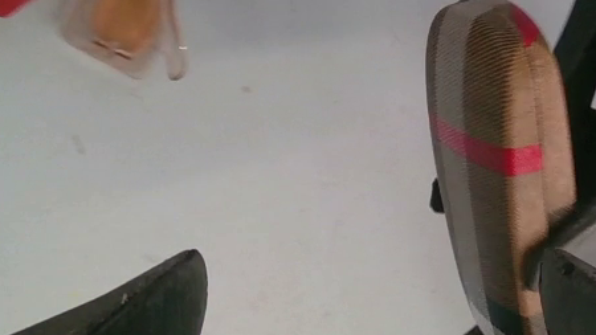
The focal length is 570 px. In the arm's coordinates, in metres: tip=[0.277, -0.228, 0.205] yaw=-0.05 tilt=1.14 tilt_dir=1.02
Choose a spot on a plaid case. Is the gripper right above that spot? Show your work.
Plaid case: at (493, 81)
Going straight down, the gripper lands at: (90, 240)
Offset right in the image ≈ 0.037 m
Offset up in the image ≈ 0.051 m
Image right, in the arm's axes = (cos(yaw), sin(yaw)) = (cos(-0.05), sin(-0.05)) = (0.999, -0.050)
Image up, in the arm's axes = (-sin(yaw), cos(yaw)) = (0.050, 0.999)
Move = offset right × image right + offset up × image up = 0.037 × (0.999, -0.050) + 0.051 × (0.050, 0.999) = (0.040, 0.049) m
Target = tip + move = (0.277, -0.228) + (0.040, 0.049) = (0.317, -0.179) m
Length of the move = √(0.040² + 0.049²) = 0.063 m
Lined up (within 0.02 m)? 0.063 ≥ 0.02, so no
